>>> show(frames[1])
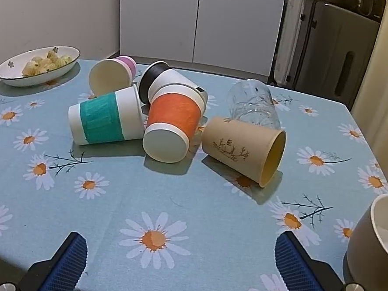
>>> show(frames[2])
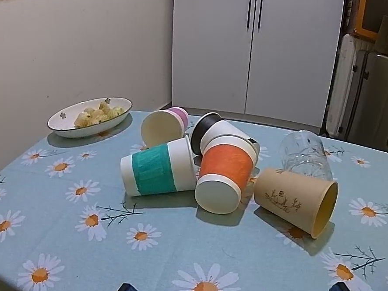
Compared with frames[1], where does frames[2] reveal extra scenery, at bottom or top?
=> top
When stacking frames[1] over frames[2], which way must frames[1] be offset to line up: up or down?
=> down
